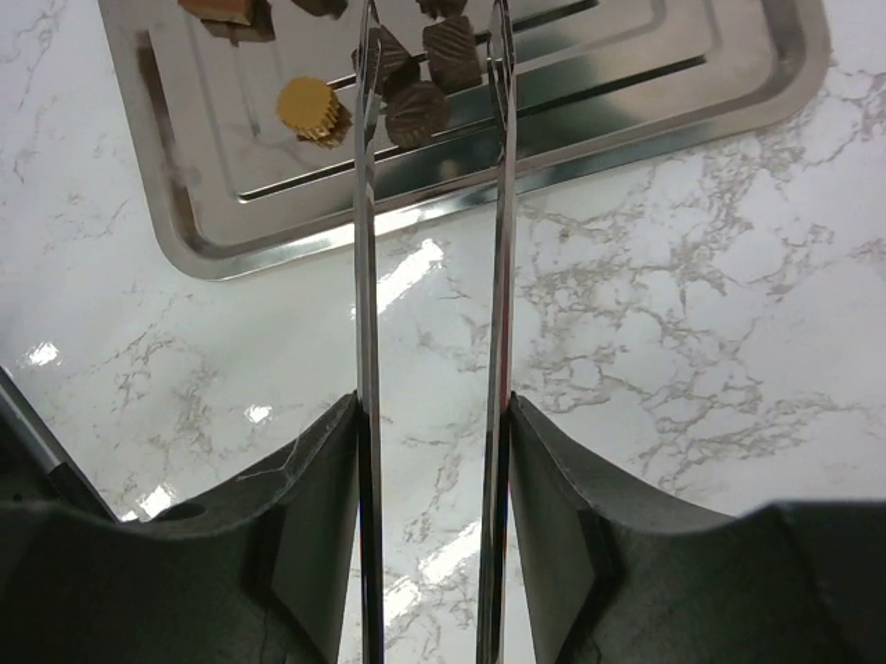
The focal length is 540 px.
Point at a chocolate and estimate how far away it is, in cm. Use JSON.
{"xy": [450, 44], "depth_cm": 26.7}
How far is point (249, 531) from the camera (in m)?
0.061
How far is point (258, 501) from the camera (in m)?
0.079
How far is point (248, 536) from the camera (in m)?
0.060
